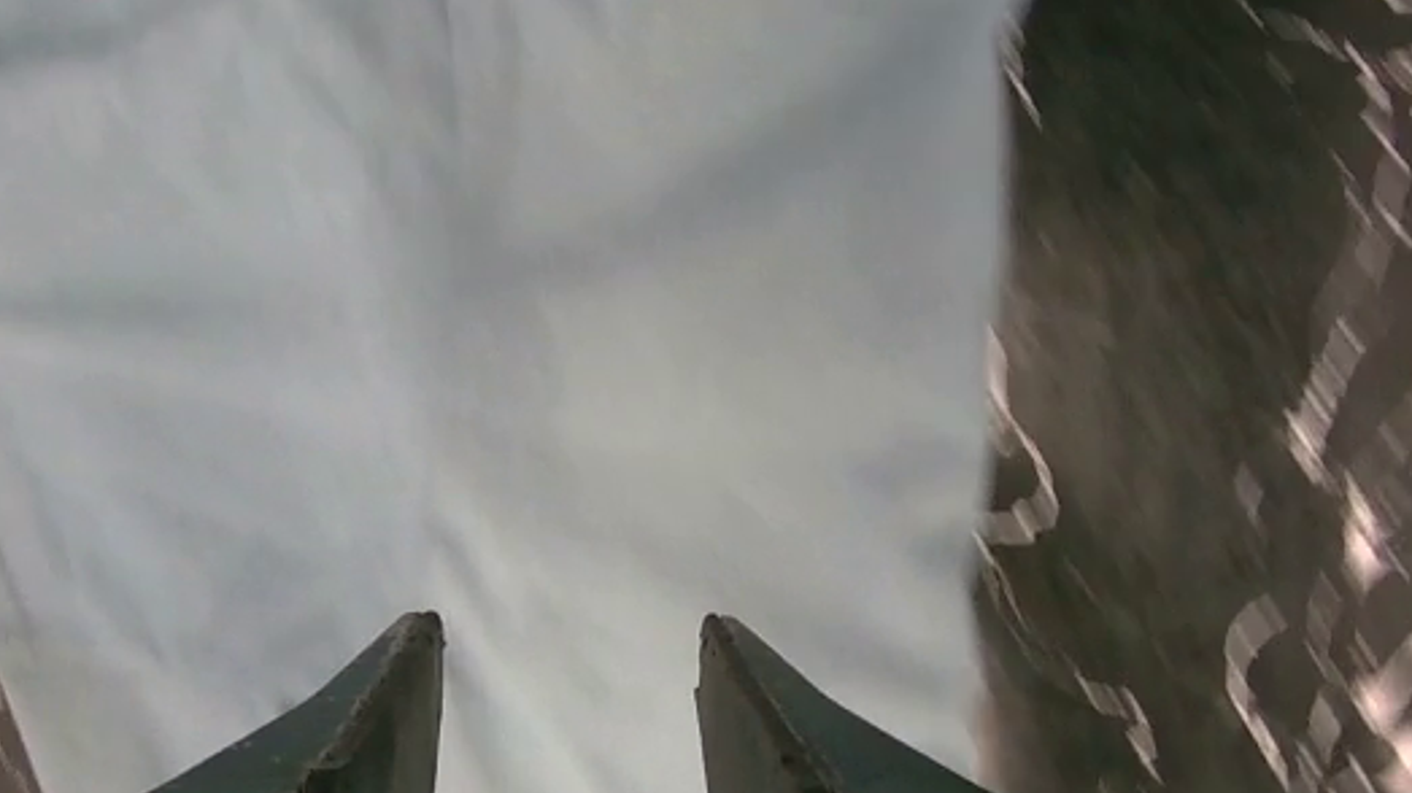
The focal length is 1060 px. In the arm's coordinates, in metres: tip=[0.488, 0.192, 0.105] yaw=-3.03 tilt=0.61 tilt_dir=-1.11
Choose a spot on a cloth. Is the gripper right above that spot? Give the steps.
Cloth: pixel (292, 244)
Going straight down, the gripper lands at: (663, 474)
Error right in the picture ~ -0.082 m
Error up in the picture ~ 0.048 m
Picture right, in the arm's axes = (cos(yaw), sin(yaw)) = (cos(-3.03), sin(-3.03)) = (-0.994, -0.111)
Picture up, in the arm's axes = (-sin(yaw), cos(yaw)) = (0.111, -0.994)
Move = error right * picture right + error up * picture up = -0.082 * (-0.994, -0.111) + 0.048 * (0.111, -0.994) = (0.087, -0.039) m
New position = tip + move = (0.488, 0.192) + (0.087, -0.039) = (0.575, 0.153) m
Distance to move = sqrt(0.087**2 + (-0.039)**2) = 0.095 m
Lined up (within 0.02 m)? 0.095 >= 0.02, so no
